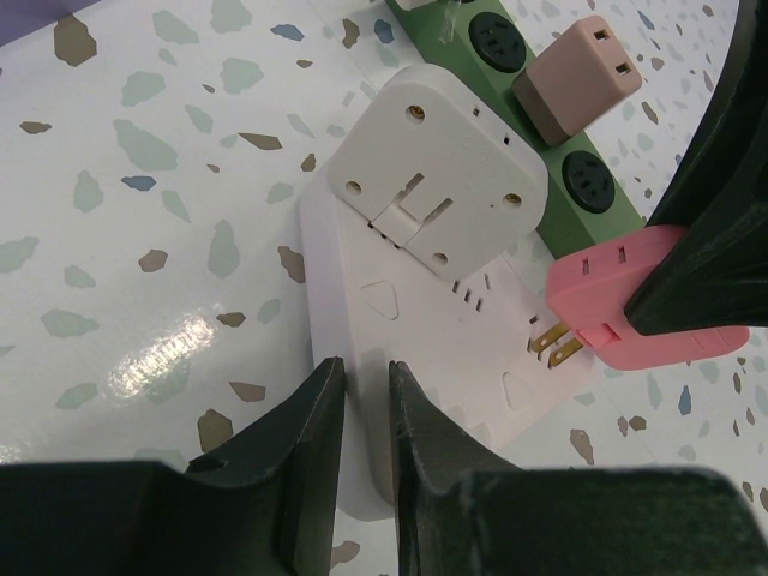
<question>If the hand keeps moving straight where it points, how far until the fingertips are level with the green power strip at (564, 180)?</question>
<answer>12.5 cm</answer>
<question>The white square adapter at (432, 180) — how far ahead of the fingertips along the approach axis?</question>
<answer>4.4 cm</answer>
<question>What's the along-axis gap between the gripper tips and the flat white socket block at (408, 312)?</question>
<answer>2.4 cm</answer>
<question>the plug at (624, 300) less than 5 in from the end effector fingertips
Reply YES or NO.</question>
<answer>YES</answer>
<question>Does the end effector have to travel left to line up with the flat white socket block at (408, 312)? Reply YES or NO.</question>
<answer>NO</answer>
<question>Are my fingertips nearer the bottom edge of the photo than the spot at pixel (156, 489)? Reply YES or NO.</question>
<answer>NO</answer>
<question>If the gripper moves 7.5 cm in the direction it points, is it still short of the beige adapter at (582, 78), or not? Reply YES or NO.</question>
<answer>YES</answer>
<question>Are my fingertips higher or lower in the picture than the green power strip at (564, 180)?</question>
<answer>lower</answer>
